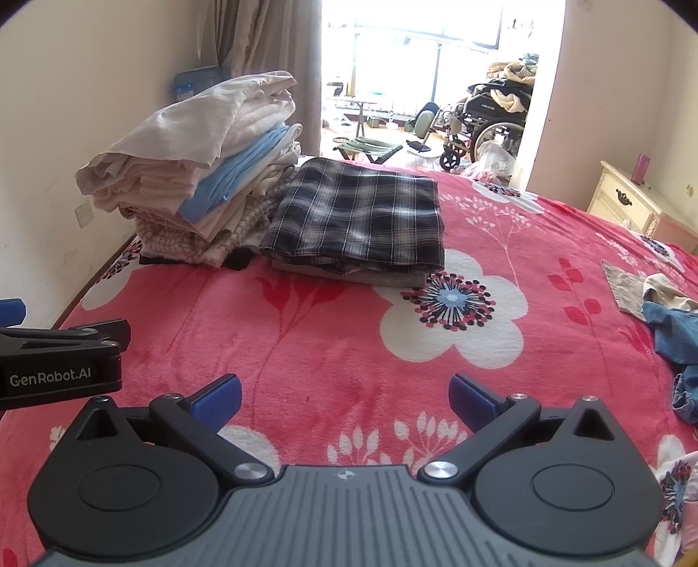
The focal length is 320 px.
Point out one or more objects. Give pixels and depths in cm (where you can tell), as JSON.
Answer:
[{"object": "folded black-and-white plaid garment", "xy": [362, 218], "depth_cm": 46.1}, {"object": "cream nightstand", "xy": [633, 205]}, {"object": "folding stool", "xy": [371, 146], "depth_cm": 153.6}]

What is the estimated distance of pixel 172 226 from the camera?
1.365 ft

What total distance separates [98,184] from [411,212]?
43.5cm

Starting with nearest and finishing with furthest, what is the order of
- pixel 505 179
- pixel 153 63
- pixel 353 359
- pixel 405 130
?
pixel 353 359 → pixel 153 63 → pixel 505 179 → pixel 405 130

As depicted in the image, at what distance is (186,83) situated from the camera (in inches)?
44.45

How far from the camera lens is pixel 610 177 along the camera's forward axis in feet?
3.627

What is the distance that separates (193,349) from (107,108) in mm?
1235

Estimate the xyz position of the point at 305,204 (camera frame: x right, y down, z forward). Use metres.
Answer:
(-0.061, -0.140, 0.466)

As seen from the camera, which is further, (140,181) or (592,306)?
(592,306)

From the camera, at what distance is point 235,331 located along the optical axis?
371mm

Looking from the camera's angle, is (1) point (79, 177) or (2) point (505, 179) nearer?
(1) point (79, 177)

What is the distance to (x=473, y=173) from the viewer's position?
5.605 feet

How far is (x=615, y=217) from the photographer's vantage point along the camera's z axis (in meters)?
1.089

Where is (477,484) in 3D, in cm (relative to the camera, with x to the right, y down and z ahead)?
(2.5, 3.5, 5.2)

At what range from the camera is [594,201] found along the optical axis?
1.272 m

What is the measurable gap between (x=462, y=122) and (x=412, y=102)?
1.113 m

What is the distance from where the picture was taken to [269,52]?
1214 mm

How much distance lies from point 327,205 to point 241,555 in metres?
0.483
